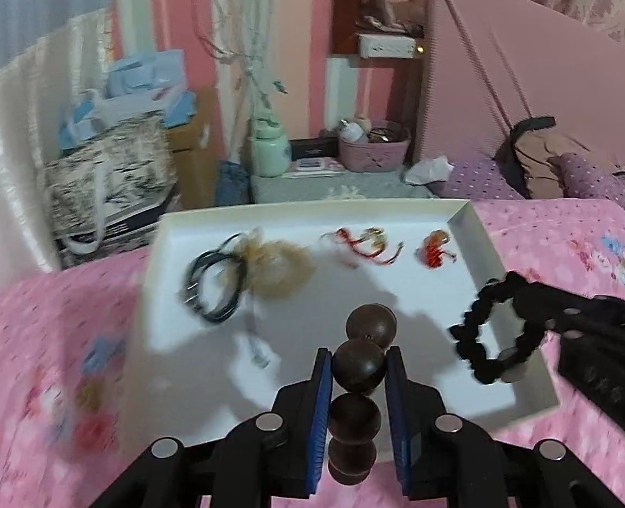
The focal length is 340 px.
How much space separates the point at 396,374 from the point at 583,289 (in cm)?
33.6

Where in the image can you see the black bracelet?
[494, 331]

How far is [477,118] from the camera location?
2.716ft

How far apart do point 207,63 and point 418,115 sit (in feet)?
1.900

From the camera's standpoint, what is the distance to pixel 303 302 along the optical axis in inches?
11.73

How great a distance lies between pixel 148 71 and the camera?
0.653 m

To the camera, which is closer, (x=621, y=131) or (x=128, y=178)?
(x=128, y=178)

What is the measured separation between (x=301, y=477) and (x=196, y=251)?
305 millimetres

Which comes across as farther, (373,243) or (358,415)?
(373,243)

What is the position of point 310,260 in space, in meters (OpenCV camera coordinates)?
(-0.001, 0.006, 0.303)

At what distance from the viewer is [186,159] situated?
0.651 m

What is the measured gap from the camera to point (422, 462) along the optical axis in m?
0.061

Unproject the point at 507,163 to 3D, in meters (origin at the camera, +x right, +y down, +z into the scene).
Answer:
(0.569, -0.280, 0.875)

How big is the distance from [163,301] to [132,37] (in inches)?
29.67

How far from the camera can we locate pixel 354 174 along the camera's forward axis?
0.931m

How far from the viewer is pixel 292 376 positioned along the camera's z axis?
0.835 ft

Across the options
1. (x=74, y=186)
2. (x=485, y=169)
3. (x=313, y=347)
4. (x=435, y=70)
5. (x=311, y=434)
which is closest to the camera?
(x=311, y=434)

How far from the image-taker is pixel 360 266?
0.324m
